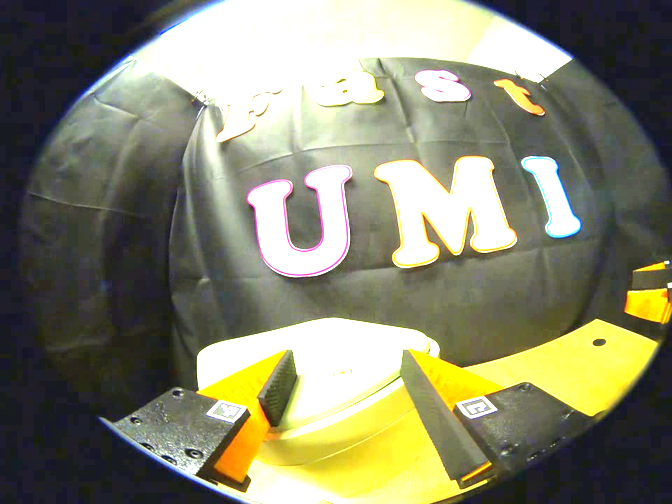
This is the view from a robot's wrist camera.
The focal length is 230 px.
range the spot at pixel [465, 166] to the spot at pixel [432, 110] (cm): 25
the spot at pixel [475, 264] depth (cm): 47
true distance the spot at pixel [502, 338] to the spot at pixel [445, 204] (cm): 44
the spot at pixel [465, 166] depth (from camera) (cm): 49
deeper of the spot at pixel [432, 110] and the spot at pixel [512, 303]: spot at pixel [432, 110]
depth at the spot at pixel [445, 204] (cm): 49
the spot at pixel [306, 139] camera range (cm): 55
